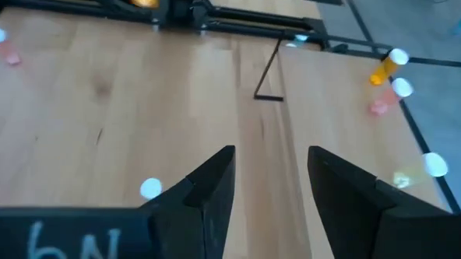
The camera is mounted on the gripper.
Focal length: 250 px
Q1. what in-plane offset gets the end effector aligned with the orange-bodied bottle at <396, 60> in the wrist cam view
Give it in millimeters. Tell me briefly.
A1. 213 millimeters right and 6 millimeters up to line up with the orange-bodied bottle at <396, 60>.

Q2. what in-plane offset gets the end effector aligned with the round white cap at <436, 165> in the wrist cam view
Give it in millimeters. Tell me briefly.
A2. 200 millimeters right and 90 millimeters down to line up with the round white cap at <436, 165>.

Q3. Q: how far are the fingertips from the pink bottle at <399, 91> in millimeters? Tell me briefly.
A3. That's about 297 millimeters.

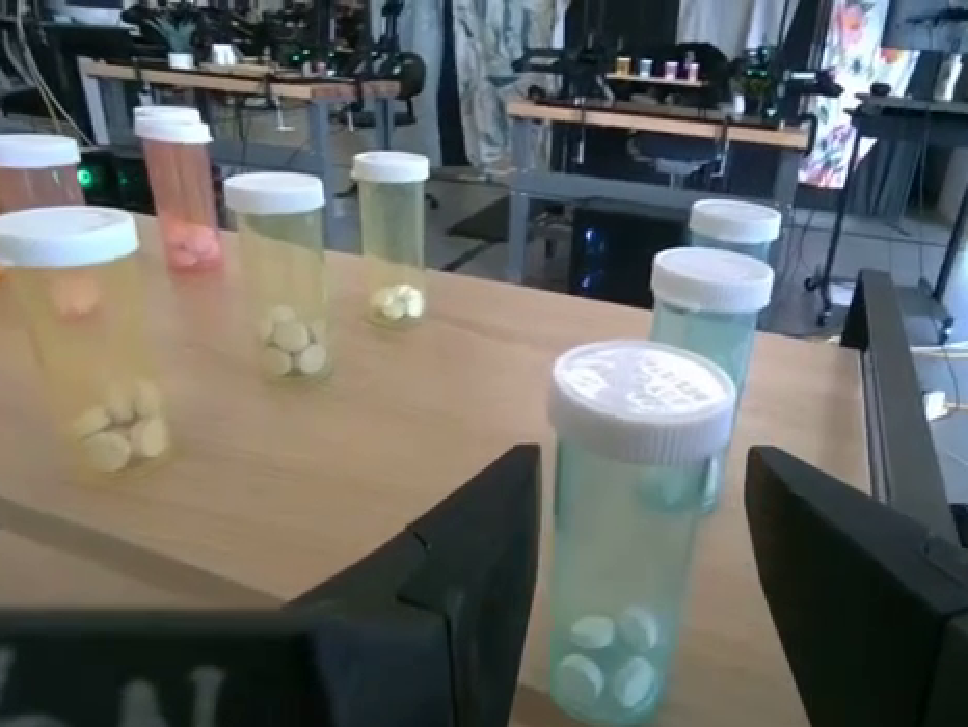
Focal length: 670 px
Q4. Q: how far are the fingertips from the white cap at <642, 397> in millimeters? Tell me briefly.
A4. That's about 21 millimeters.

